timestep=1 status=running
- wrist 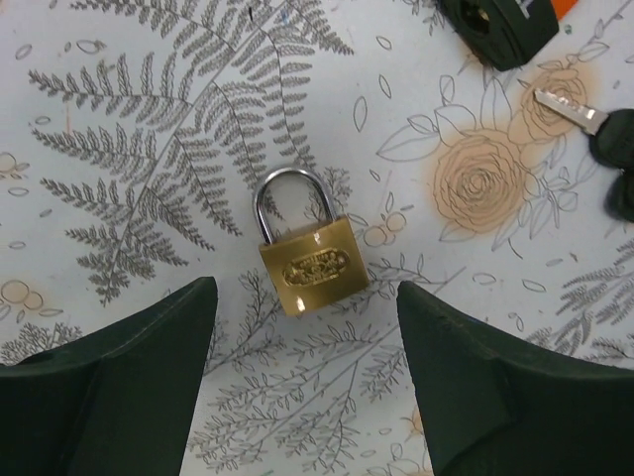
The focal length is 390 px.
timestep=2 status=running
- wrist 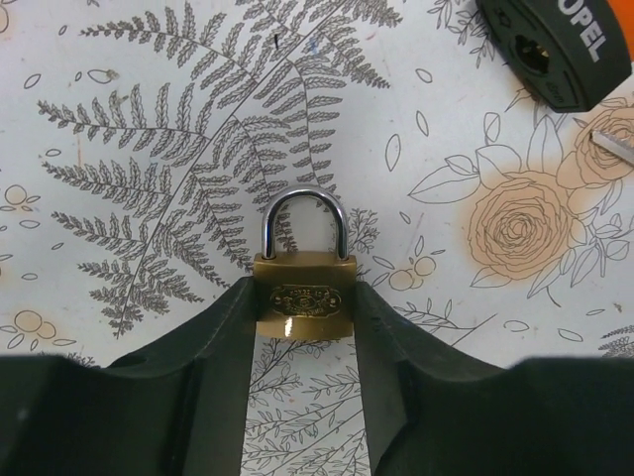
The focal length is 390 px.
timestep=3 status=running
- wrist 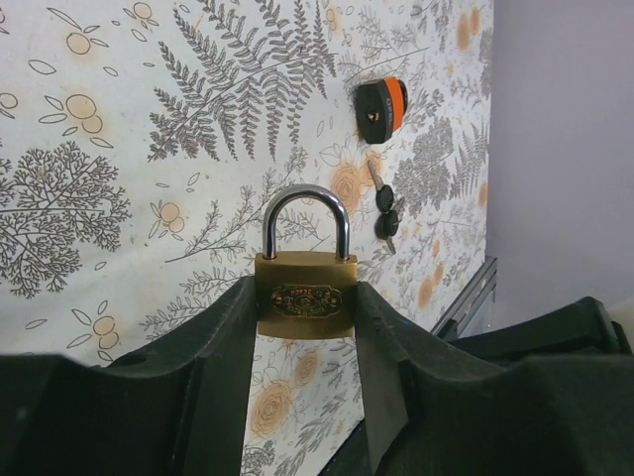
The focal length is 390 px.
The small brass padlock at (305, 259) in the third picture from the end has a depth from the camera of 0.151 m.
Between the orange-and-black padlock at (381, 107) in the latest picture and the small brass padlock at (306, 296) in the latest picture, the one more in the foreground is the small brass padlock.
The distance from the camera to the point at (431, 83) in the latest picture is 0.397 m.
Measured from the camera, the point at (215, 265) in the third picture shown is 0.222 m away.
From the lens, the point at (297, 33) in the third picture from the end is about 0.138 m away.
